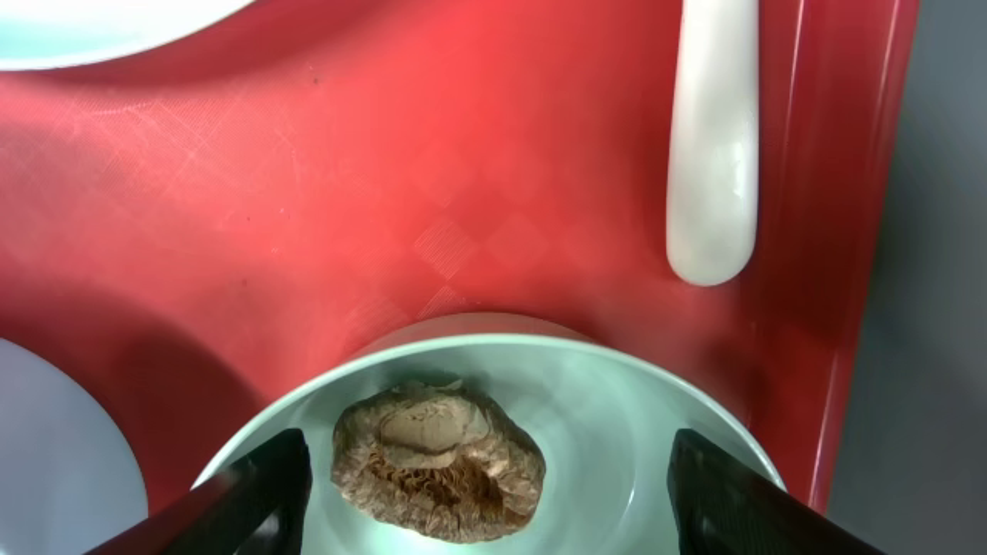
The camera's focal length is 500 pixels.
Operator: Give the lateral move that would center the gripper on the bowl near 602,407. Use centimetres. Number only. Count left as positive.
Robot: -2.9
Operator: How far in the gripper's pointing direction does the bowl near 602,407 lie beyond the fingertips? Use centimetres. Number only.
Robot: 3.2
